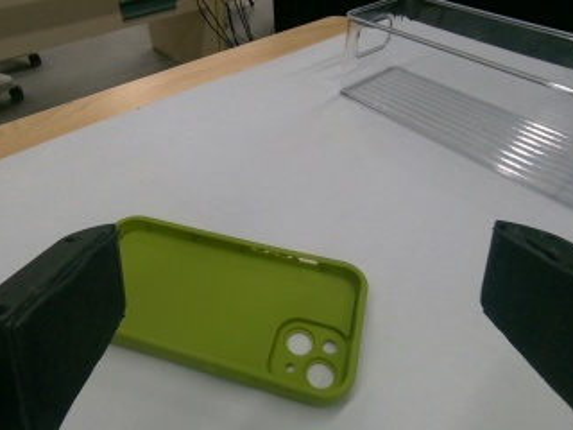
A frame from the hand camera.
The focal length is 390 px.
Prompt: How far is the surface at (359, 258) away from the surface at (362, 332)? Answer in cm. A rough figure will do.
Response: My estimate is 5 centimetres.

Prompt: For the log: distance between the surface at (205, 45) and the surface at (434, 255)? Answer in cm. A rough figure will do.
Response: ~165 centimetres

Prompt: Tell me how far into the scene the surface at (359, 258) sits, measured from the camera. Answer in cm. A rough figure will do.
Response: Somewhere near 23 centimetres.

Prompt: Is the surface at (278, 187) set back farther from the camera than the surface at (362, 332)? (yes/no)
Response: yes

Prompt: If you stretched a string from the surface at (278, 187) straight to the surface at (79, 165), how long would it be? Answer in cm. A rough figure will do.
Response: About 15 centimetres.

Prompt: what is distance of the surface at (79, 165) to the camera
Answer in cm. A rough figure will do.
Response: Estimated at 29 centimetres.

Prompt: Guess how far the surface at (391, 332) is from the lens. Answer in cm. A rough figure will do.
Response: Close to 20 centimetres.

